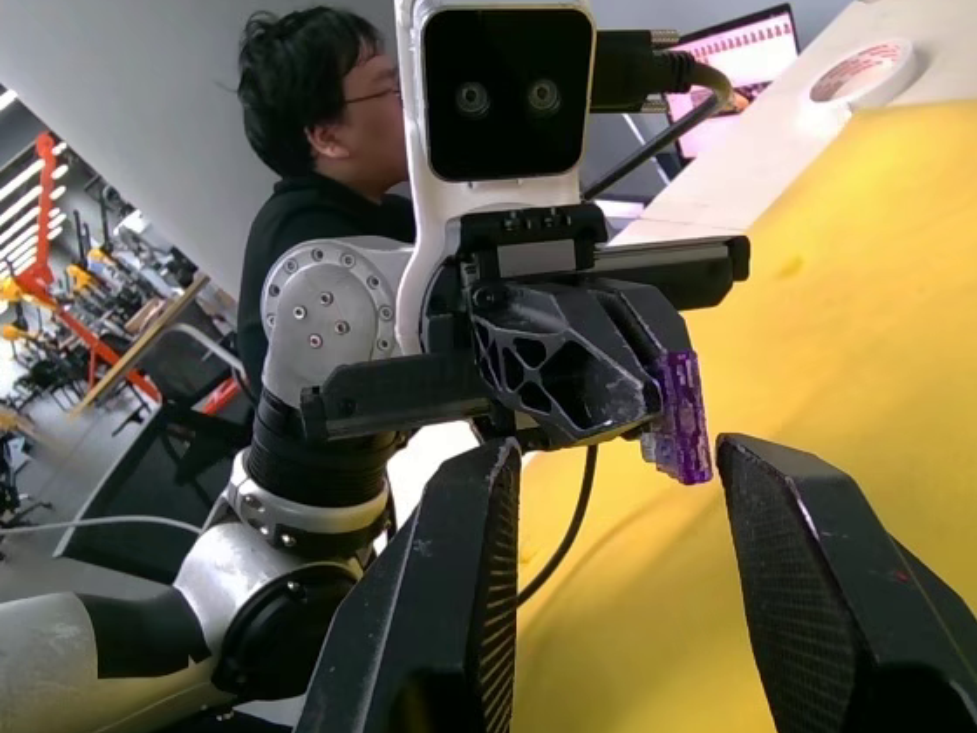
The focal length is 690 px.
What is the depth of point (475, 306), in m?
0.16
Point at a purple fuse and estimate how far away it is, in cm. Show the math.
Position in the image: (676, 445)
Edge pixels: (662, 356), (680, 482)
Size in pixels = sqrt((680 - 662)**2 + (482 - 356)**2) = 127 px
Actual size ~ 1.9 cm
Depth = focal length * actual size / size in pixels = 690 * 1.9 / 127 = 10.3 cm
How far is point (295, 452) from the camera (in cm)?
27.4
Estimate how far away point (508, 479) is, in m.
0.09
